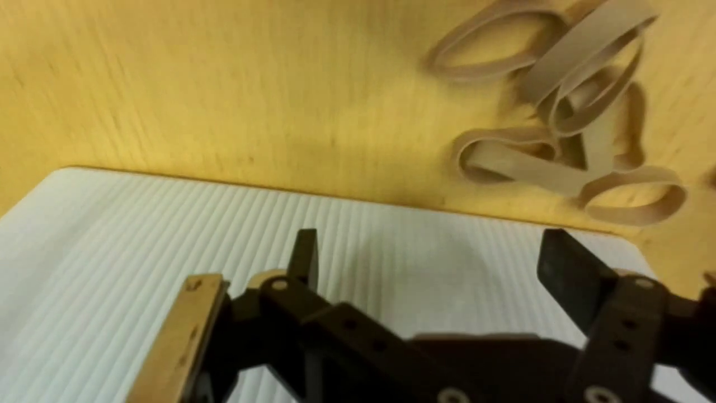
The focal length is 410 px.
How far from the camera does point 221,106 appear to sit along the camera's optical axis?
0.699 feet

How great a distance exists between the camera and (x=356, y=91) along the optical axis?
20.0 cm

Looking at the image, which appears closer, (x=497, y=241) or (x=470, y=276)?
(x=470, y=276)

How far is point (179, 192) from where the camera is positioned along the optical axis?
0.781 feet

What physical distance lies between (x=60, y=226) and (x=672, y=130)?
308 mm

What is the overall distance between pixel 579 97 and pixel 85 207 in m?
0.26

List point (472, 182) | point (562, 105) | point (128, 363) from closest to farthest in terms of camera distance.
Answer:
point (128, 363), point (562, 105), point (472, 182)

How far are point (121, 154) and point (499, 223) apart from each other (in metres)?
0.23

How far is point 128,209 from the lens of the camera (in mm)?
225

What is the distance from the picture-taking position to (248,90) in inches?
8.08

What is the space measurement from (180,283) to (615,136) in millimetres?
220

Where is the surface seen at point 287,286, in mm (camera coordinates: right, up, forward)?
(-20, -24, 115)

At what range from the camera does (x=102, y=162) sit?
247 mm

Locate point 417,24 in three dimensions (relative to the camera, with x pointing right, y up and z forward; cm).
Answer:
(2.6, 7.6, 17.5)

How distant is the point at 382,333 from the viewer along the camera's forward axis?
0.292ft

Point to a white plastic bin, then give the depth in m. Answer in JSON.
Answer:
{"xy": [167, 240], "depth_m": 0.210}

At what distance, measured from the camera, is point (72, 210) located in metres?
0.22

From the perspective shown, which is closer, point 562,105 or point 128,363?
point 128,363
